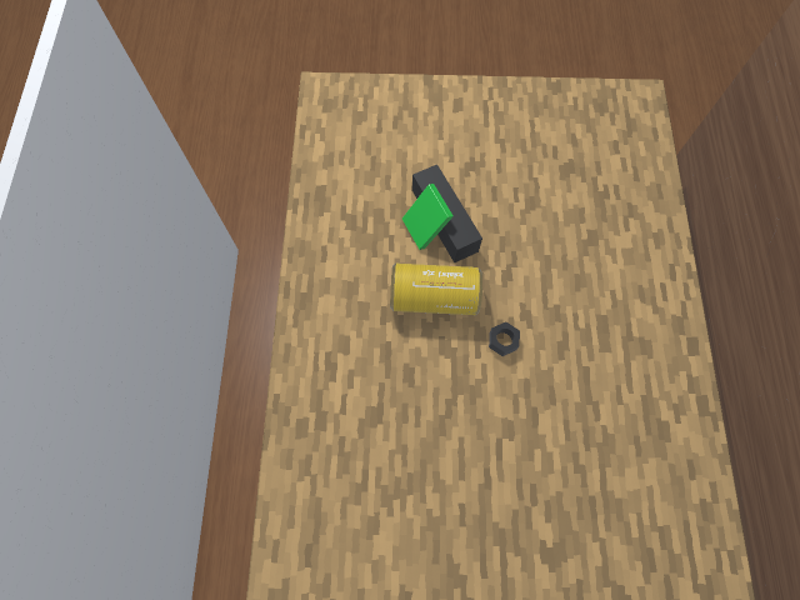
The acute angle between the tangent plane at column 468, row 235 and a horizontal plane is 1 deg.
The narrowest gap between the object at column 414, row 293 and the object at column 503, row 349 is 3 centimeters.
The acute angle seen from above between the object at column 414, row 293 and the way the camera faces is 88 deg.
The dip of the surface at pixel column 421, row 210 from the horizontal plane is 57 deg.
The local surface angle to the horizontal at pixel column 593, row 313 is 0 deg.
